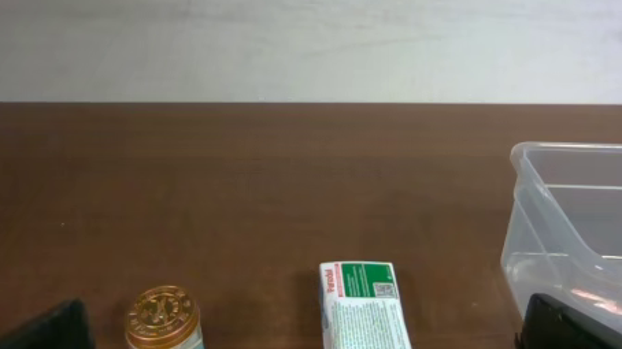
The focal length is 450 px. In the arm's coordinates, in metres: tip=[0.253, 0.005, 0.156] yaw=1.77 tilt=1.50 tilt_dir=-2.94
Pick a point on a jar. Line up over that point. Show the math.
Jar: pixel (165, 335)
Spot straight below the gripper: below the image
Error right in the image ≈ -0.076 m
Error up in the image ≈ 0.093 m
Image right, in the arm's axes = (cos(yaw), sin(yaw)) = (cos(1.77), sin(1.77)) = (-0.198, 0.980)
Image up, in the arm's axes = (-sin(yaw), cos(yaw)) = (-0.980, -0.198)
Move = error right × image right + error up × image up = -0.076 × (-0.198, 0.980) + 0.093 × (-0.980, -0.198) = (-0.076, -0.093) m
New position = tip + move = (0.253, 0.005) + (-0.076, -0.093) = (0.177, -0.088) m
Length of the move = √((-0.076)² + (-0.093)²) = 0.120 m
Lined up to begin with (within 0.02 m)? 0.120 ≥ 0.02, so no
